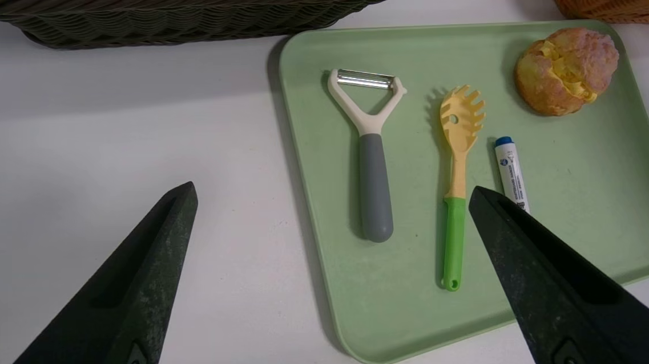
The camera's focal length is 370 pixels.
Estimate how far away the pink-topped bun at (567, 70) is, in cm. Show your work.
Actual size ≈ 7.1 cm
Edge pixels: (549, 35), (584, 104)
Apparent size = √((584 − 549)² + (104 − 35)²) = 77 px
Distance = focal length × actual size ÷ apparent size = 370 × 7.1 ÷ 77 = 34.1 cm
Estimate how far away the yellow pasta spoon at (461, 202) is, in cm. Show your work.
Actual size ≈ 16.1 cm
Edge pixels: (461, 86), (461, 268)
Apparent size = 268 − 86 = 182 px
Distance = focal length × actual size ÷ apparent size = 370 × 16.1 ÷ 182 = 32.7 cm
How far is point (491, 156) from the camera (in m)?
0.337
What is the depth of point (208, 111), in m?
0.282
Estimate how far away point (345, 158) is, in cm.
30.0
